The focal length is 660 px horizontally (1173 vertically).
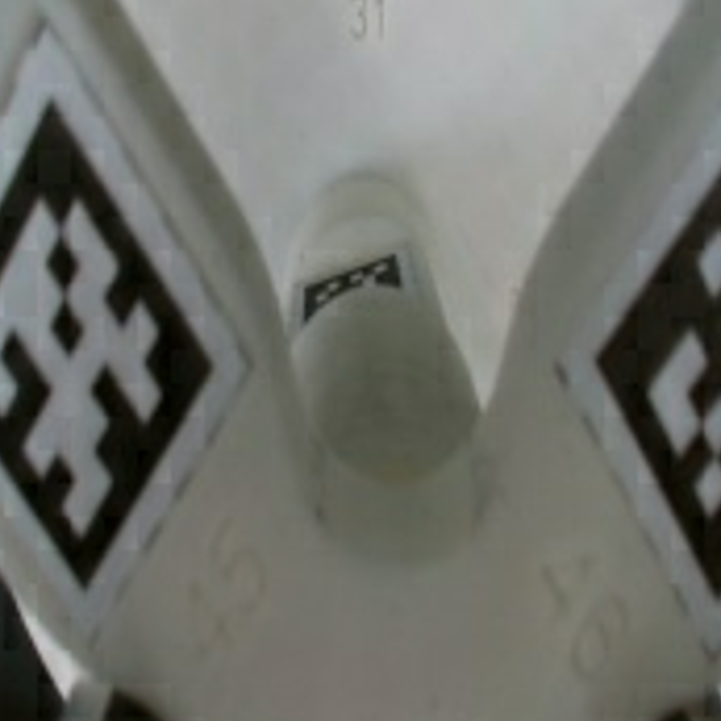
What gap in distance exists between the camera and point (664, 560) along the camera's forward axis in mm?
65

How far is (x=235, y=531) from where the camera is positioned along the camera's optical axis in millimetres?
63

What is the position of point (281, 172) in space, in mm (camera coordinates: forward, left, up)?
(169, 20, 27)

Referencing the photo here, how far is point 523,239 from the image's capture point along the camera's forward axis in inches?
6.90

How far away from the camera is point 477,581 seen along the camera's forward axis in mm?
65

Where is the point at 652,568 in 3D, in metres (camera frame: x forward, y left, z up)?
(0.065, -0.028, -0.011)

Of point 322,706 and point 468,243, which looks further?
point 468,243

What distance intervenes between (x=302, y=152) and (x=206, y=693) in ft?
0.371

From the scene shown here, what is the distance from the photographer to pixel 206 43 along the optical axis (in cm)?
16.2

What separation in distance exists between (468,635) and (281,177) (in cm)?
11.6

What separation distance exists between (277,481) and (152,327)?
1.4 cm

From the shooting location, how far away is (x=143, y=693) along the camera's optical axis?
0.218ft

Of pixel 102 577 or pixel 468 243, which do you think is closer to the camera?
pixel 102 577

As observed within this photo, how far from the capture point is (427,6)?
0.534ft

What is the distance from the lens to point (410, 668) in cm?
6.7

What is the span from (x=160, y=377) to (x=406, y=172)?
0.391ft

